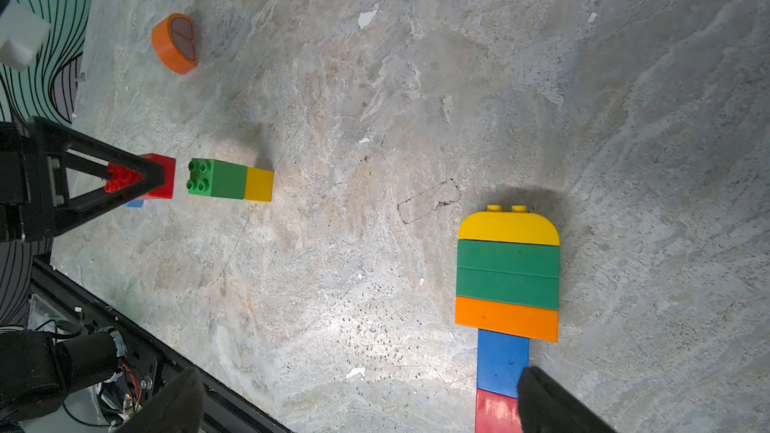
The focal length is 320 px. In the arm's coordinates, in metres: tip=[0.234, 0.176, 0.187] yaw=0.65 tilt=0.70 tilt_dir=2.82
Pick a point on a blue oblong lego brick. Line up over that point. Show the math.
Blue oblong lego brick: pixel (501, 350)
Going straight down, the gripper lands at: (454, 295)
Offset right in the picture ≈ 0.035 m
Offset up in the picture ≈ -0.028 m
Picture right, in the arm's axes = (cos(yaw), sin(yaw)) = (cos(0.65), sin(0.65)) = (0.796, 0.605)
Picture up, in the arm's axes = (-sin(yaw), cos(yaw)) = (-0.605, 0.796)
Move = offset right × picture right + offset up × picture up = 0.035 × (0.796, 0.605) + (-0.028) × (-0.605, 0.796) = (0.045, -0.001) m
Target = tip + move = (0.234, 0.176) + (0.045, -0.001) = (0.279, 0.175) m
Distance to move = √(0.045² + (-0.001)²) = 0.045 m
Lined up before moving (within 0.02 m)? 0.045 ≥ 0.02, so no
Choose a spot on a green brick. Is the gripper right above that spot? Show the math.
Green brick: pixel (489, 286)
Going straight down, the gripper lands at: (454, 295)
Offset right in the picture ≈ 0.028 m
Offset up in the picture ≈ 0.012 m
Picture right, in the arm's axes = (cos(yaw), sin(yaw)) = (cos(0.65), sin(0.65)) = (0.796, 0.605)
Picture up, in the arm's axes = (-sin(yaw), cos(yaw)) = (-0.605, 0.796)
Move = offset right × picture right + offset up × picture up = 0.028 × (0.796, 0.605) + 0.012 × (-0.605, 0.796) = (0.015, 0.026) m
Target = tip + move = (0.234, 0.176) + (0.015, 0.026) = (0.249, 0.202) m
Distance to move = √(0.015² + 0.026²) = 0.030 m
Lined up (within 0.02 m)? 0.030 ≥ 0.02, so no
